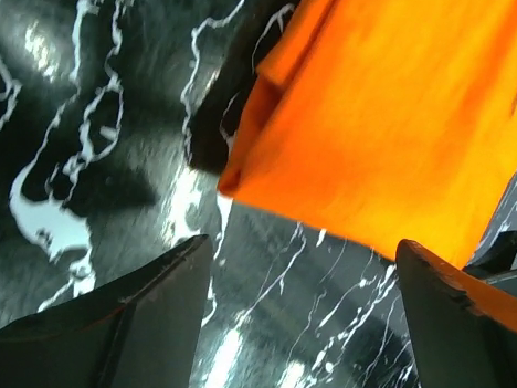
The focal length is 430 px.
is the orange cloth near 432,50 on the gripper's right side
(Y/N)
Y
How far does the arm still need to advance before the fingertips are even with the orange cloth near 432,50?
3.2 inches
